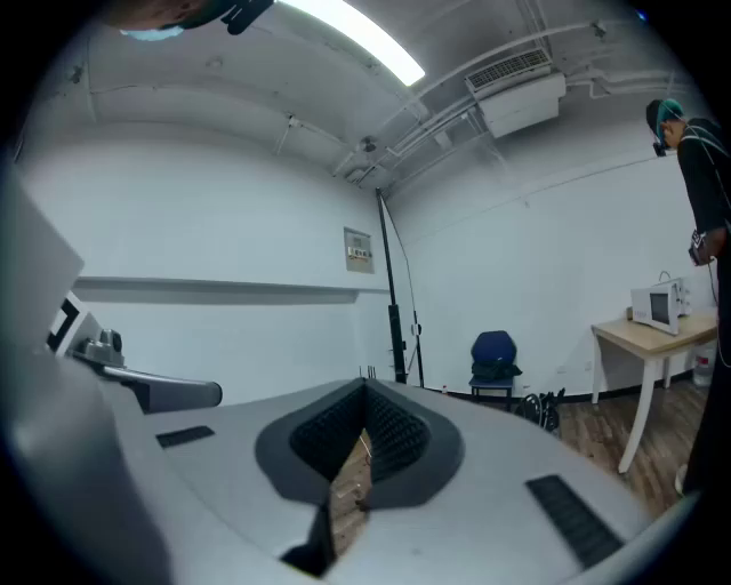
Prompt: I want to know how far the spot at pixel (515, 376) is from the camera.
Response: 1.36 metres

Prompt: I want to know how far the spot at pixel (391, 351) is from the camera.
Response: 2.24 metres

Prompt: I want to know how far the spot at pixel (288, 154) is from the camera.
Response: 1.66 metres

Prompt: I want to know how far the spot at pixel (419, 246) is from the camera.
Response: 2.35 metres

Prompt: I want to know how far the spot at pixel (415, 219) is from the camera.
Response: 2.40 metres

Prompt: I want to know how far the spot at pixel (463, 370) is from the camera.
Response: 1.84 metres

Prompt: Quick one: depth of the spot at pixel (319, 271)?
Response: 1.69 metres

